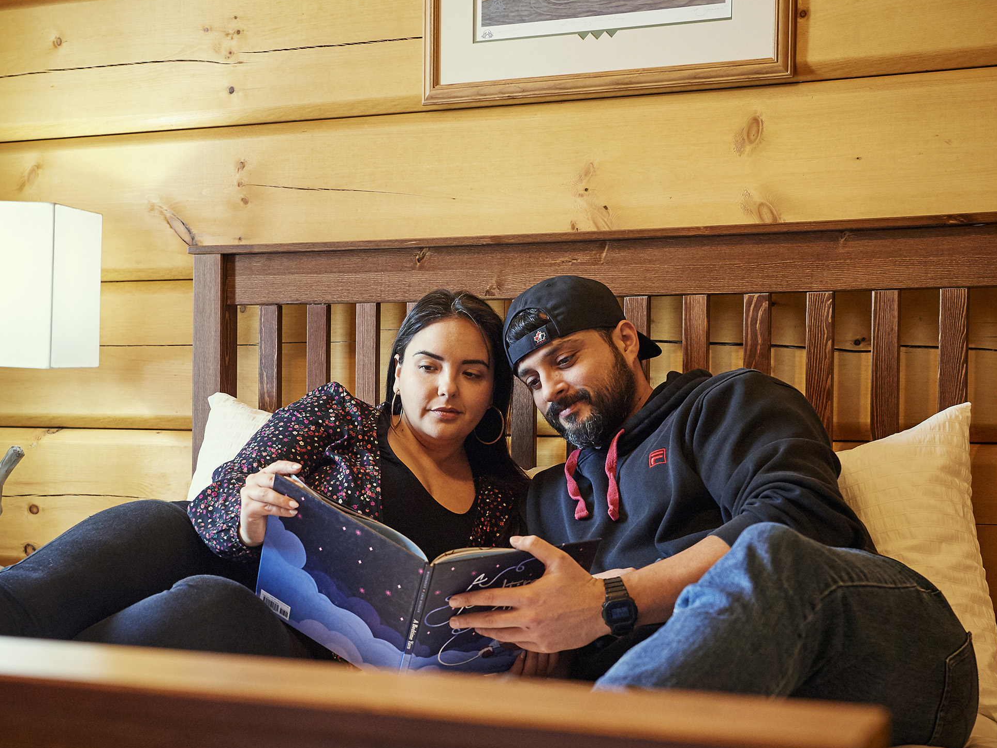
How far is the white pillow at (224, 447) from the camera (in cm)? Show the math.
Opposite edges: (266, 411), (186, 499)
Real size ~ 19.7 cm
Size in pixels = sqrt((266 - 186)**2 + (499 - 411)**2) = 119 px
Focal length ~ 1090 px
Distance = focal length * real size / size in pixels = 1090 * 19.7 / 119 = 180.4 cm
